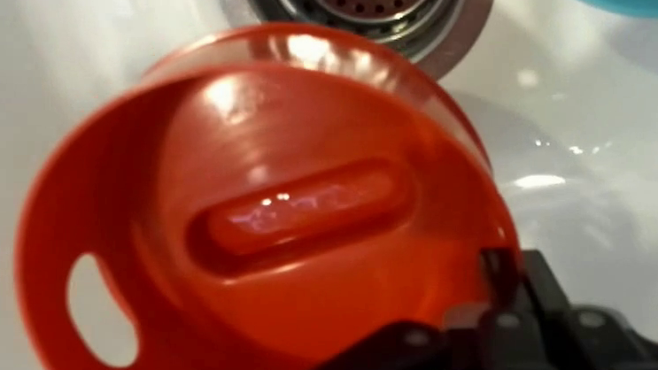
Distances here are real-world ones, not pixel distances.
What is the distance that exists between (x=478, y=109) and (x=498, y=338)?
0.524 feet

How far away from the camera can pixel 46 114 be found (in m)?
0.28

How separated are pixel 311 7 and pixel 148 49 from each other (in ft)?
0.24

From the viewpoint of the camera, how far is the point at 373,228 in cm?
19.8

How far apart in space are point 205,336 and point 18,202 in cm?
10.8

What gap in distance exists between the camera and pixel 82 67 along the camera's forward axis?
0.29 metres

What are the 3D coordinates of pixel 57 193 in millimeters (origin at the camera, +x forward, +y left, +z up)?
(161, 63, -2)

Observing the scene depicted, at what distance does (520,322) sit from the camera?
12.2 cm

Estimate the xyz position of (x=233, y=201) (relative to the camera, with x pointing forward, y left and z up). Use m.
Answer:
(0.194, 0.027, -0.005)

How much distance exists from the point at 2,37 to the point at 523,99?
0.20 meters

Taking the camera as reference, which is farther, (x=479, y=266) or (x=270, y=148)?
(x=270, y=148)

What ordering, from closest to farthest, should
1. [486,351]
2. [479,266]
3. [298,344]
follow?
1. [486,351]
2. [479,266]
3. [298,344]

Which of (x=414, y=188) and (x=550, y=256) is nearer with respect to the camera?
(x=414, y=188)

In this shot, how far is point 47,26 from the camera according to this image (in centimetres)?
27.5

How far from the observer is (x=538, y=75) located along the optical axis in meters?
0.25

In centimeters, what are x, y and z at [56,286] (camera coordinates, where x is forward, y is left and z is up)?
(17.1, 6.8, -2.6)

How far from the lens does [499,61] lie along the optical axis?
24.9 centimetres

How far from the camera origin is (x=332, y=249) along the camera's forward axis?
0.20m

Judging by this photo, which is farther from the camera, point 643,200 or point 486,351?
point 643,200

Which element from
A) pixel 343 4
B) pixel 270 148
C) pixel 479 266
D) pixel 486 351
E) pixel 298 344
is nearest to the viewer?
pixel 486 351

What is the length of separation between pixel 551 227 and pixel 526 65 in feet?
0.24

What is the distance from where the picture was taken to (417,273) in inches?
7.81

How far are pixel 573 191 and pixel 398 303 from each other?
109 millimetres
